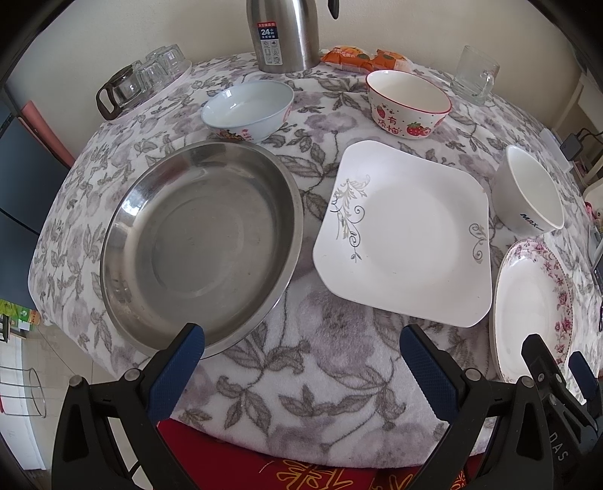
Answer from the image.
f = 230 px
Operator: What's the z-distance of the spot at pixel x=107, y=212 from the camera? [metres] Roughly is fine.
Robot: Its depth is about 0.25 m.
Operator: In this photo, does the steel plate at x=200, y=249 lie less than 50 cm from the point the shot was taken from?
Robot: Yep
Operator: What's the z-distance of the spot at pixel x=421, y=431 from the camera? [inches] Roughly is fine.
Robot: 6 in.
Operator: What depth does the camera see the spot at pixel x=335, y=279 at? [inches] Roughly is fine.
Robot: The depth is 7 in.
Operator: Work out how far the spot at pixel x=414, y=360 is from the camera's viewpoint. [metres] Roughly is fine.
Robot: 0.09 m from the camera.
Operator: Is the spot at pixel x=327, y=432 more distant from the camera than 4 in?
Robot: Yep
